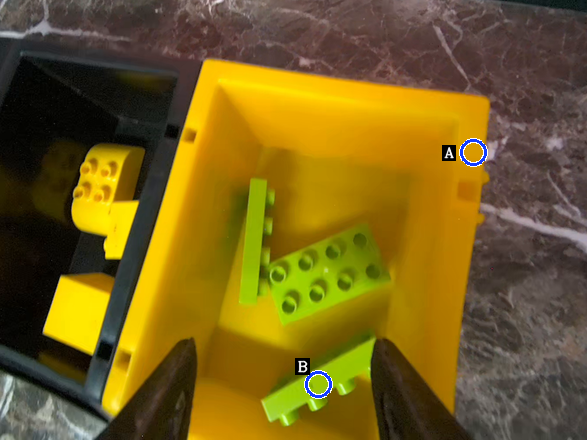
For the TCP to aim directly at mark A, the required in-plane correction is 7.1 cm right and 5.1 cm up.
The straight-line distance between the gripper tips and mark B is 6.7 cm.
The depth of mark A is 10.6 cm.
